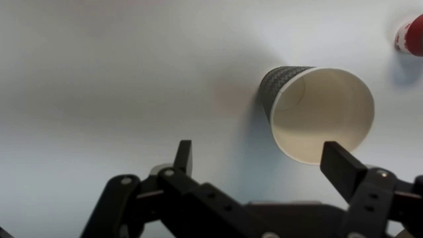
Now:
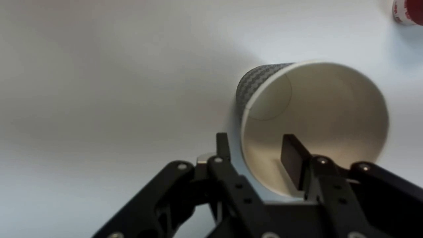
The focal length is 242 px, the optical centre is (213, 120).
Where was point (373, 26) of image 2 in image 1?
[378, 49]
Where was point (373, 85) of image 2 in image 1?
[368, 91]
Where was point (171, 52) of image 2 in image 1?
[213, 44]
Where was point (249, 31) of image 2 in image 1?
[279, 38]
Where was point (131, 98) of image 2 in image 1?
[173, 77]
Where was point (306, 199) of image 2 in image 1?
on the gripper
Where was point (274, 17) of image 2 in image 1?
[300, 30]
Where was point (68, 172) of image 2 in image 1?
[109, 130]
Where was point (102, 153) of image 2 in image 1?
[140, 119]
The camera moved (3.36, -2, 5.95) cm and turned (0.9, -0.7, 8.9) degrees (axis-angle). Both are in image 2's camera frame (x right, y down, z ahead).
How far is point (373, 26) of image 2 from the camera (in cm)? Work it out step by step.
In image 1: (378, 49)
Lens distortion: small
Without the rotation = (378, 49) rotated by (-0.9, 0.7, -8.9) degrees = (369, 28)
Shift in x = 369 − 373 = -4 px, too small to triangulate
Depth by eye ≈ 25.7 cm
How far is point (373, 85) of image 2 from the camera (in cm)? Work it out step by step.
In image 1: (368, 91)
Lens distortion: small
Without the rotation = (368, 91) rotated by (-0.9, 0.7, -8.9) degrees = (366, 71)
Shift in y = 71 − 85 = -14 px
Pixels from centre = 71 − 120 = -49 px
Depth = (focal length × move down − pixels from centre × move ahead) / shift = (242 × (-2) − (-49) × 5.95) / (-14) = (-484 − (-291.55)) / (-14) = -192.45 / (-14) = 13.7 cm
